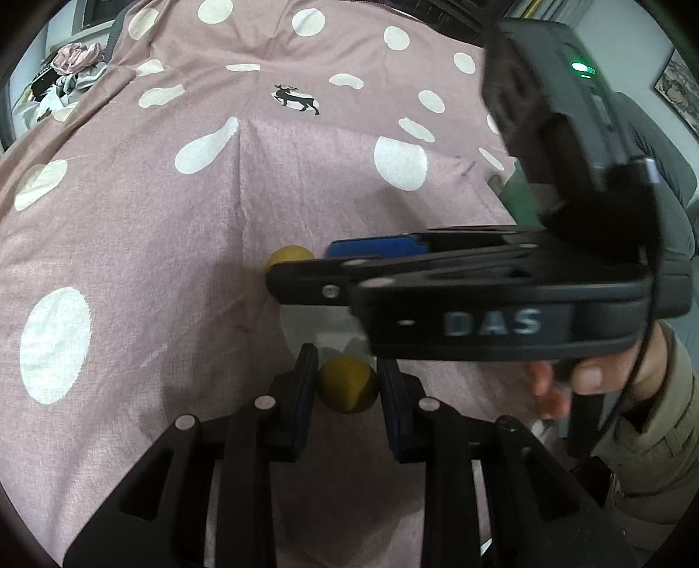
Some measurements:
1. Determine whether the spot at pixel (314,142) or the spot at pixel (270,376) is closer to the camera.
In this photo, of the spot at pixel (314,142) and the spot at pixel (270,376), the one closer to the camera is the spot at pixel (270,376).
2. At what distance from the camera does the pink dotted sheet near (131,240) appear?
The camera depth at the pink dotted sheet near (131,240) is 13 centimeters.
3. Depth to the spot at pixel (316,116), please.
Seen from the camera, the spot at pixel (316,116) lies at a depth of 29 centimeters.
